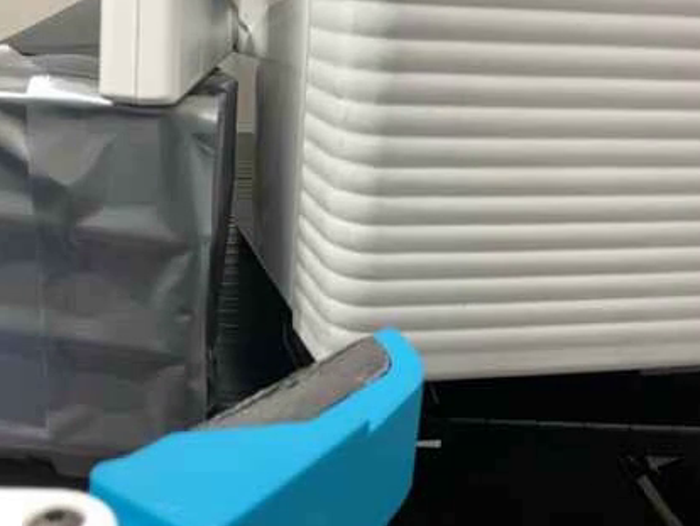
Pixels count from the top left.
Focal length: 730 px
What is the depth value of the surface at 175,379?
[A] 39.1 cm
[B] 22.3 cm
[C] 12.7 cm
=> [B]
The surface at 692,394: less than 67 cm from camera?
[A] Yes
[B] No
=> [A]
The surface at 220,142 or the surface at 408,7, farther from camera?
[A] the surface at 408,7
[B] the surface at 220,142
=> [B]
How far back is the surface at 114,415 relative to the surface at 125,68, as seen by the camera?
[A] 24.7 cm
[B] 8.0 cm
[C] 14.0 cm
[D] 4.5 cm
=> [D]
